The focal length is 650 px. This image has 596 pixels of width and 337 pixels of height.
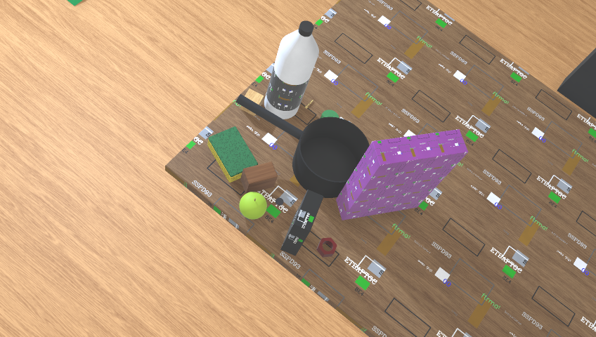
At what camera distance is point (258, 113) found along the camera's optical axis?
147.4 cm

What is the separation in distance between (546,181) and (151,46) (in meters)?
1.651

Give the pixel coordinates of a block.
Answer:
(258, 177)

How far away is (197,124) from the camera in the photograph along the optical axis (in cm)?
251.7

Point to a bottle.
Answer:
(292, 71)

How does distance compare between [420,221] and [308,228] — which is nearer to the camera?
[308,228]

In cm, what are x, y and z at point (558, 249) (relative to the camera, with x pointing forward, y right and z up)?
(159.7, 64.2, -20.0)

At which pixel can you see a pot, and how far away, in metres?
(320,149), 1.585 metres

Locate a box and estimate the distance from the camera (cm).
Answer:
(302,222), 132.0 cm

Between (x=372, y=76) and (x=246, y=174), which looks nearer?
(x=246, y=174)

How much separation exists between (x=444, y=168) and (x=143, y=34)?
168.5 centimetres

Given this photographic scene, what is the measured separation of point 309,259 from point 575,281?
65.9 centimetres

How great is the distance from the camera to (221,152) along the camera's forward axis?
1.494 m

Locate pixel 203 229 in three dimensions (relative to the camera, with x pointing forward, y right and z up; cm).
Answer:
(233.5, -34.1, -22.2)

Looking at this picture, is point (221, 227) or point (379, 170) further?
point (221, 227)

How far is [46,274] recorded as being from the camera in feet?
7.090

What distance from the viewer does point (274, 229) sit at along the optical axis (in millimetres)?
1475

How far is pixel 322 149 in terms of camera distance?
1588mm

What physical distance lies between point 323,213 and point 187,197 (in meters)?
0.979

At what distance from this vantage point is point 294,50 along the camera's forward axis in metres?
1.385

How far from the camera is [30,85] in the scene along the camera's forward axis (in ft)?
8.049
